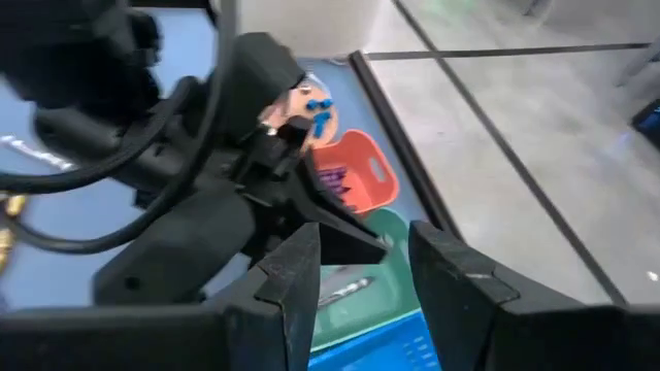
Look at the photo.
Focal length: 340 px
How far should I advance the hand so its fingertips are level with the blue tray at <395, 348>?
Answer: I'd say 14.7 cm.
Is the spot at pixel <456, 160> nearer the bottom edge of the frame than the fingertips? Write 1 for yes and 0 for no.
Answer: 0.
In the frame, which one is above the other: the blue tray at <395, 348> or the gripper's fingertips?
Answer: In the frame, the gripper's fingertips are above the blue tray at <395, 348>.
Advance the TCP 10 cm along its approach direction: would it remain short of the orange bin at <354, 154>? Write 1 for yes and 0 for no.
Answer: 1
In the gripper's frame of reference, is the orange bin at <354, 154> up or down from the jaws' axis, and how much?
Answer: It's 5.4 cm down.
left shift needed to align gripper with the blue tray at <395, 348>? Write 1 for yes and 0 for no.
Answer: 0
